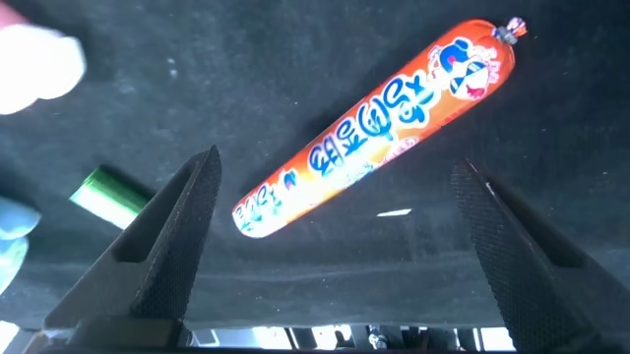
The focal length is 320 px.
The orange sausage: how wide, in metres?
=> 0.027 m or so.
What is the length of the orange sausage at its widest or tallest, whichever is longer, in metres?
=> I'd put the orange sausage at 0.164 m.
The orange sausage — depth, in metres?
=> Roughly 0.105 m from the viewpoint.
